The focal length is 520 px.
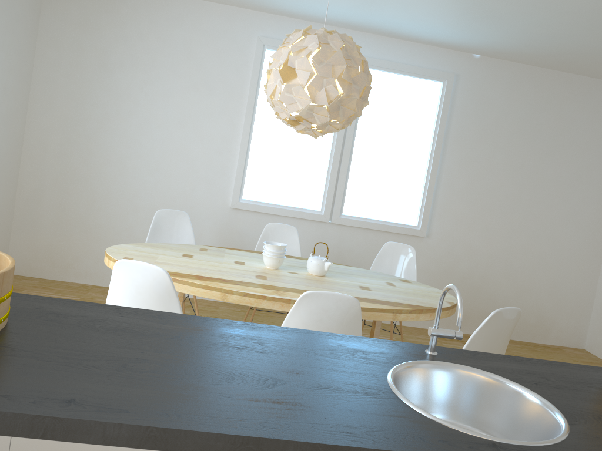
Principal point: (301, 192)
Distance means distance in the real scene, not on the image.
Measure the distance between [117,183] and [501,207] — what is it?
3653mm

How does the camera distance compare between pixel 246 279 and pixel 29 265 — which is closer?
pixel 246 279

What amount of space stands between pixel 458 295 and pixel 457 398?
0.28m

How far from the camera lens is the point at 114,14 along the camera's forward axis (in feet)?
15.1

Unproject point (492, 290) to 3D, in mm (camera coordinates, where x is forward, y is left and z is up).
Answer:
(5170, -1902, -972)

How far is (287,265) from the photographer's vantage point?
3.46 metres

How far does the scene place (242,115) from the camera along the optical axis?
4.77m

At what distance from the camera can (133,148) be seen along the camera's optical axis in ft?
15.4

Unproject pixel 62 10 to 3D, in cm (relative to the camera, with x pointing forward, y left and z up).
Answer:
(454, 208, 159)

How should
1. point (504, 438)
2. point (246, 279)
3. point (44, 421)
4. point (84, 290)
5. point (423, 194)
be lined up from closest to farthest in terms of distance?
point (44, 421), point (504, 438), point (246, 279), point (84, 290), point (423, 194)

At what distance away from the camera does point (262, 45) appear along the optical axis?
4698mm

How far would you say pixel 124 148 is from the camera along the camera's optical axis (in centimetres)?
468

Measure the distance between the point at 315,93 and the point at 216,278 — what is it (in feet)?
3.75

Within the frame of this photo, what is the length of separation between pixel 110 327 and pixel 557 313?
511 centimetres

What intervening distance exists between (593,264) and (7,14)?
5743 mm

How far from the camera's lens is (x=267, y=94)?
3005 millimetres

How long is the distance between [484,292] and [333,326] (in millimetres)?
3400

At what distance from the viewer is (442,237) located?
200 inches

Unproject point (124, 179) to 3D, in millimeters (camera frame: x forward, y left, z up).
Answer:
(4705, 1592, 120)

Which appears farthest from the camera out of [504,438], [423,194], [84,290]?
[423,194]

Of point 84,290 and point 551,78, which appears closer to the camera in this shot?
point 84,290

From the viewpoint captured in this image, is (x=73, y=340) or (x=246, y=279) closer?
(x=73, y=340)

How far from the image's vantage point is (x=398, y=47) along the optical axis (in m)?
4.88
